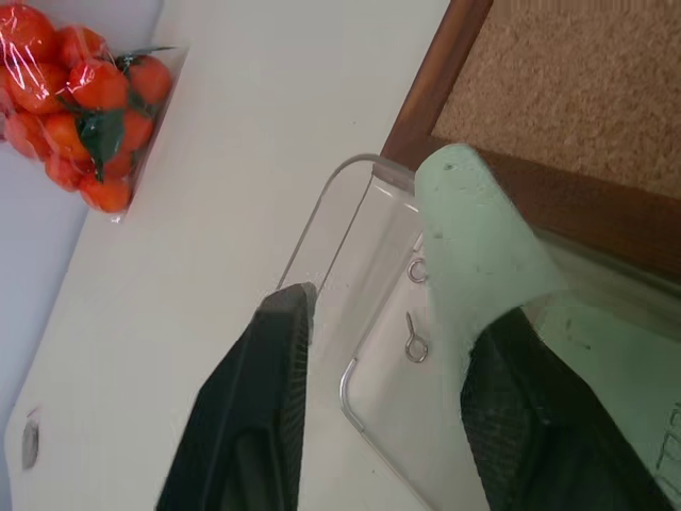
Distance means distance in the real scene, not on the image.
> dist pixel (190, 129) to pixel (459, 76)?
25 cm
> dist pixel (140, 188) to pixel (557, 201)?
37 cm
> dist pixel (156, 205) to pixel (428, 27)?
27 cm
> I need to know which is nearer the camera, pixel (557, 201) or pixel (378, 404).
pixel (557, 201)
